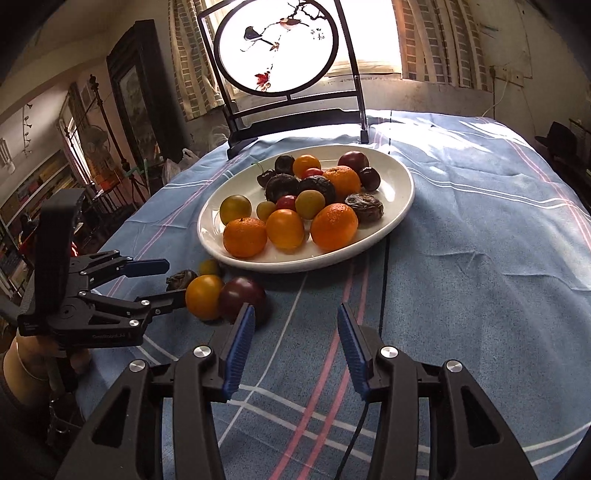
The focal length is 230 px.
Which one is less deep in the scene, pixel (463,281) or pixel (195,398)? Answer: pixel (195,398)
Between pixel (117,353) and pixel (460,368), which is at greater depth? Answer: pixel (117,353)
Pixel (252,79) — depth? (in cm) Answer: 43.7
